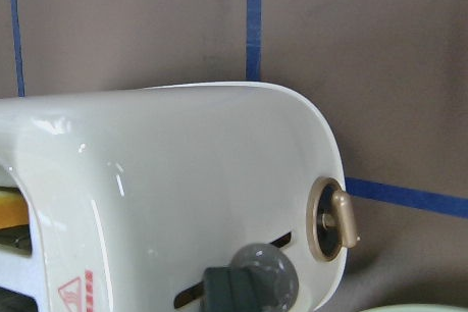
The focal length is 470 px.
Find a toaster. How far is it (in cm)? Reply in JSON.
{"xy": [170, 177], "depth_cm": 15.3}
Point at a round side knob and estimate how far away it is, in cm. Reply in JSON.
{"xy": [334, 221], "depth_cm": 21.6}
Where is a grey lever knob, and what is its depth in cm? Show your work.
Position in the image: (264, 273)
Opposite edges: (247, 246), (292, 304)
Span in the image = sqrt((292 - 247)**2 + (304 - 246)**2) = 73 px
True span ~ 2.3 cm
Depth = focal length * true span / span in the image = 470 * 2.3 / 73 = 14.8 cm
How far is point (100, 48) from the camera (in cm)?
36.3
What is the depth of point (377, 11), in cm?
23.8
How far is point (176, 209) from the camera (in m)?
0.150
